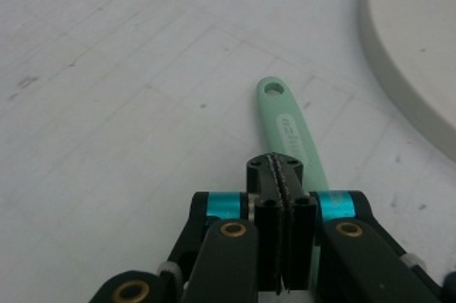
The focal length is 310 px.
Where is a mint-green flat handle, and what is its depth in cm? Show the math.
Location: (290, 130)
Edge pixels: (267, 145), (307, 129)
Apparent size = sqrt((307 - 267)^2 + (145 - 129)^2) = 43 px
Physical size: about 1.8 cm
Distance from the camera = focal length * physical size / apparent size = 310 * 1.8 / 43 = 13.0 cm
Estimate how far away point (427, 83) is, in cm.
12.3
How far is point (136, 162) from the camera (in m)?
0.121
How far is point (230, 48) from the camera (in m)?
0.149
